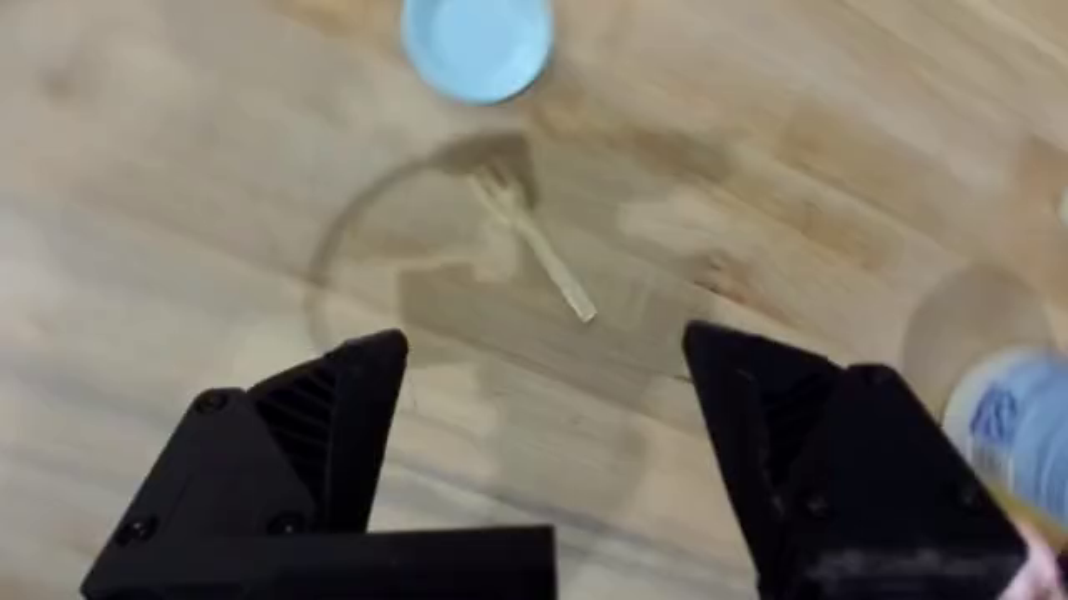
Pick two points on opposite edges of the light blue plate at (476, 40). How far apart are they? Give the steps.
Real span ≈ 7.7 cm
Edges: (408, 52), (549, 52)
Apparent span = 549 − 408 = 141 px
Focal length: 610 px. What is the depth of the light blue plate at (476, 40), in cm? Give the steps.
Depth = focal length × real span / apparent span = 610 × 7.7 / 141 = 33.3 cm
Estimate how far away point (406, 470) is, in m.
0.38
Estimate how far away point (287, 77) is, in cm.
32.9
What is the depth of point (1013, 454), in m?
0.38
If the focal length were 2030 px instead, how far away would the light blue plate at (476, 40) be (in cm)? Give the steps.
Depth = focal length × real span / apparent span = 2030 × 7.7 / 141 = 110.9 cm
